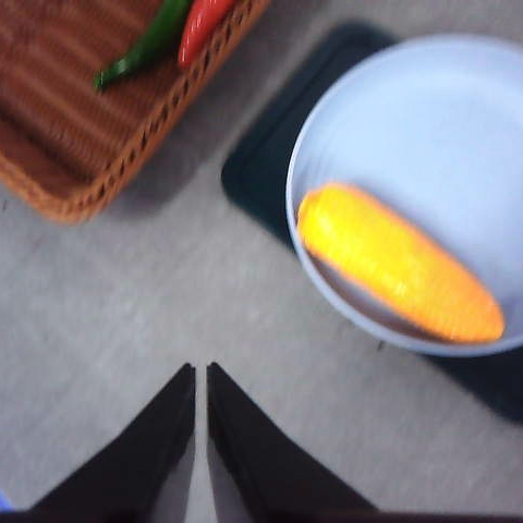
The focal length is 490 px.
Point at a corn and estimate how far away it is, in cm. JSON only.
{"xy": [397, 265], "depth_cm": 29.2}
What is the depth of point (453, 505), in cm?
30.5
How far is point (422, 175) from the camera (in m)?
0.342
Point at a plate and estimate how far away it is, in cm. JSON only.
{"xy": [429, 121], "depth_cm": 34.6}
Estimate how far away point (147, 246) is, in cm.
36.8
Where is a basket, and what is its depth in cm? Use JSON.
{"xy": [27, 121], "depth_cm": 39.1}
